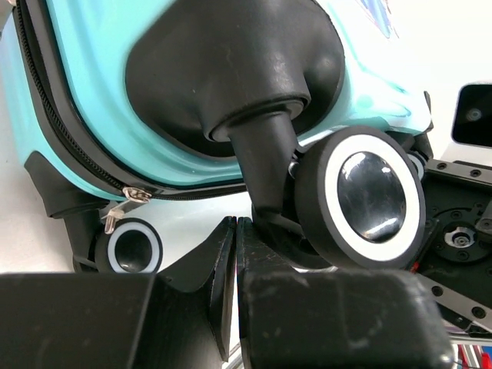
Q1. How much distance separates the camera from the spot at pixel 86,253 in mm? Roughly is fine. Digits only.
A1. 231

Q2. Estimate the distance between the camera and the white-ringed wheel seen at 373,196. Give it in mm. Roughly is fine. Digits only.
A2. 111

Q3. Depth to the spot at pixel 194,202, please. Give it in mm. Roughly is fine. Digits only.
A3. 339

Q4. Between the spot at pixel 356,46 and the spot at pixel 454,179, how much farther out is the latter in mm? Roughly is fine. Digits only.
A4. 39

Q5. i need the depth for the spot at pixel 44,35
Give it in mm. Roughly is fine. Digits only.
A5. 138

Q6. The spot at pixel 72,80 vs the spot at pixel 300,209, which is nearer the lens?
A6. spot at pixel 300,209

